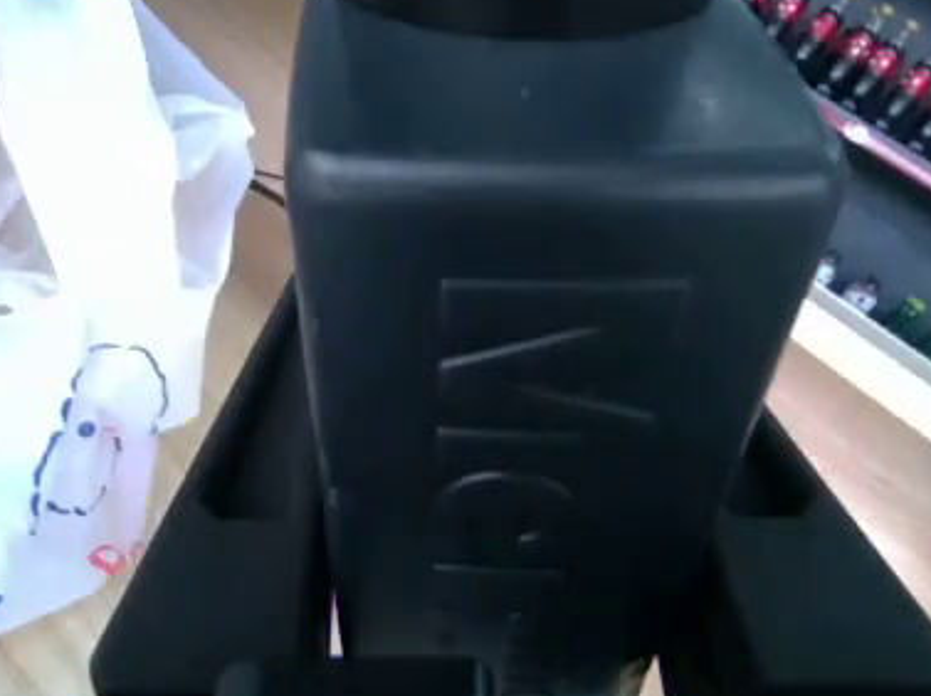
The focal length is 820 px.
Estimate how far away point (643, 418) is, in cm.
6.1
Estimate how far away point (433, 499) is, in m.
0.067
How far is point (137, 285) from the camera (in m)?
0.264
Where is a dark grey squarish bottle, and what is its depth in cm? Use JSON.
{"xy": [566, 171], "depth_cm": 4.8}
